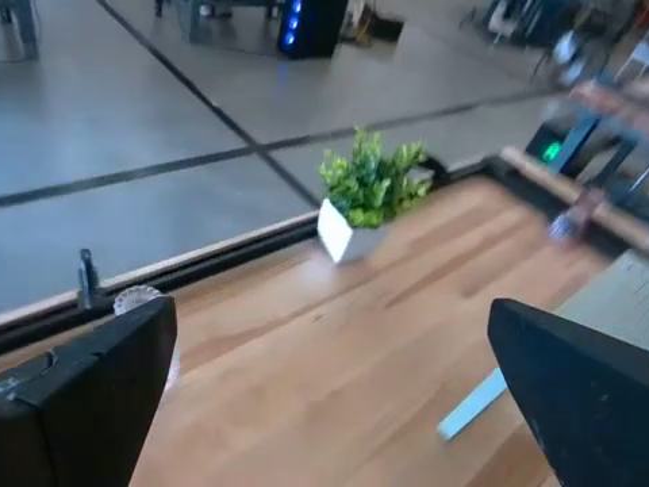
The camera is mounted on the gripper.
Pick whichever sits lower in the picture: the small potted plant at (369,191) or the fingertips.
The fingertips.
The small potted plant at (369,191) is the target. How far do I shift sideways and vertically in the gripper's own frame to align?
Right by 7.7 centimeters, down by 5.4 centimeters.
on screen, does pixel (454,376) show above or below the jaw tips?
Below.
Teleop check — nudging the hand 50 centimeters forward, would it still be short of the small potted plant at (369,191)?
No.
